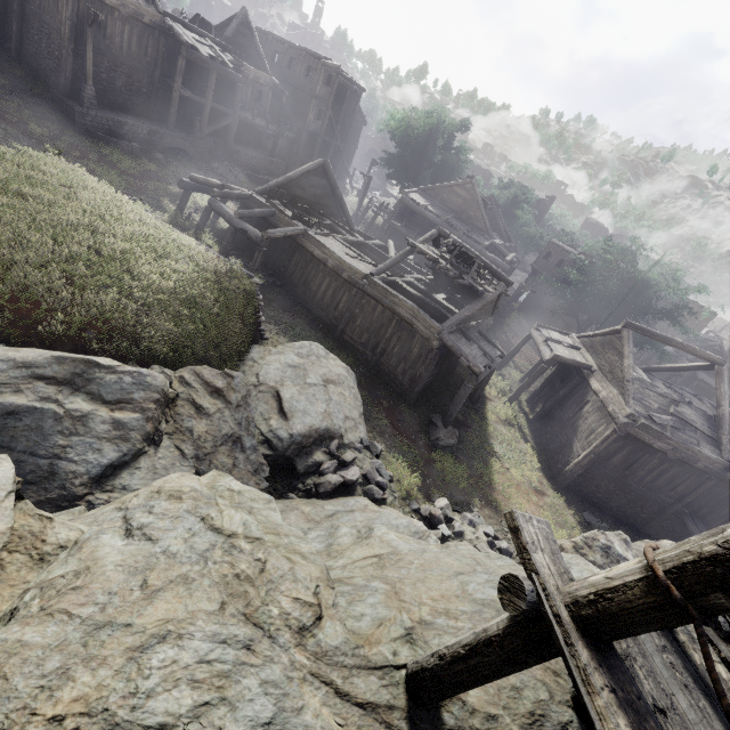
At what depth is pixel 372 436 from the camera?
14.2 meters

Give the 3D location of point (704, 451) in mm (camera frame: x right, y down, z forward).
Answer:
(15035, 3816, 16172)

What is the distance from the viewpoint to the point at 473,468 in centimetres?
1587

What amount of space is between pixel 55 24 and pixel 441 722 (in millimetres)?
33273

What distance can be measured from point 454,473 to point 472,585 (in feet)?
27.1

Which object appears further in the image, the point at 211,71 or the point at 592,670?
the point at 211,71

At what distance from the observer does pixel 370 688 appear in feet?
13.8

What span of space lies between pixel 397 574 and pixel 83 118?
93.0ft

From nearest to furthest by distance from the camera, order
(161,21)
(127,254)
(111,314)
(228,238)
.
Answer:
(111,314)
(127,254)
(228,238)
(161,21)

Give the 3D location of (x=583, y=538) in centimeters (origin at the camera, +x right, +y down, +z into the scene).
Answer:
(689, 548, 1151)

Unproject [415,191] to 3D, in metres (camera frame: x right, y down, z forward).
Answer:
(4.73, -16.22, 34.03)

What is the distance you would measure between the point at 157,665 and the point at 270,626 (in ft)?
3.78

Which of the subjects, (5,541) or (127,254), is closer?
(5,541)

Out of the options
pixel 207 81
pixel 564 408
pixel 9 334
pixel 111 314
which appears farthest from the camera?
pixel 207 81

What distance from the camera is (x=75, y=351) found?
7.95 metres

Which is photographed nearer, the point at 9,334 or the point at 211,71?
the point at 9,334

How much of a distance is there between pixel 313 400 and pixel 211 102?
2575 centimetres

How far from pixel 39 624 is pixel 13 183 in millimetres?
11453

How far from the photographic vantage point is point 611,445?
16500 millimetres

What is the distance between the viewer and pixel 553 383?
22703mm

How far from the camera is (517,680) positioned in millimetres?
4844

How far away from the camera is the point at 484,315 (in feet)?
68.0

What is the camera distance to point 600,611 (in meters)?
2.68
